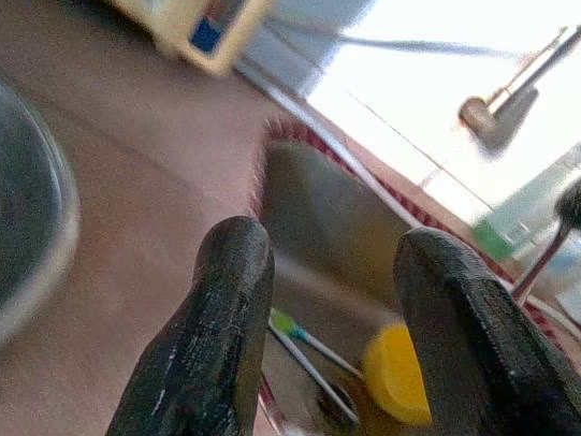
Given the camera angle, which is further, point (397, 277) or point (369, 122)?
point (369, 122)

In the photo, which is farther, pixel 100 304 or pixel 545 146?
pixel 545 146

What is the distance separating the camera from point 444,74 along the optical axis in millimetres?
467

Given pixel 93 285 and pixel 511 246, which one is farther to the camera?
pixel 511 246

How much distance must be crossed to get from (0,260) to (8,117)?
0.164 feet

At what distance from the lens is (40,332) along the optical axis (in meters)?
0.13

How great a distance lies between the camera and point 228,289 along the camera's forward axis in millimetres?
71

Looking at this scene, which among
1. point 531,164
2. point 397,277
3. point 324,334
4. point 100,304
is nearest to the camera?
point 397,277

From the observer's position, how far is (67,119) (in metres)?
0.21

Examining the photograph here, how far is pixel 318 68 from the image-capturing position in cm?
46.1

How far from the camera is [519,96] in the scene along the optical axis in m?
0.44

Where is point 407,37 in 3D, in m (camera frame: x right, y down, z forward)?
(0.121, -0.186, 0.444)

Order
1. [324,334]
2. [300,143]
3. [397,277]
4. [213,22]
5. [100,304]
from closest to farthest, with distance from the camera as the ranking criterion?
[397,277]
[100,304]
[213,22]
[300,143]
[324,334]

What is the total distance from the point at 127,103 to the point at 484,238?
1.481 ft

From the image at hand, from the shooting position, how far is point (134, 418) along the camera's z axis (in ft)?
0.18

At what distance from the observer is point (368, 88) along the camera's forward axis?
47.5cm

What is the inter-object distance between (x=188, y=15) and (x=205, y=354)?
10.40 inches

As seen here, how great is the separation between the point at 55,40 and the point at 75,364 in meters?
0.19

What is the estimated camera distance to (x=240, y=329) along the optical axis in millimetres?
66

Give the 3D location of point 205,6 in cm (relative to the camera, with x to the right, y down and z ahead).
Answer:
(-5.2, -13.1, 27.3)

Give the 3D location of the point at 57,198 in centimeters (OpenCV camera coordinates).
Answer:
(-7.5, -0.6, 14.2)

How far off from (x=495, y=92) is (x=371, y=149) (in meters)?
0.15

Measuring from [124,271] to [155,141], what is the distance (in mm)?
96
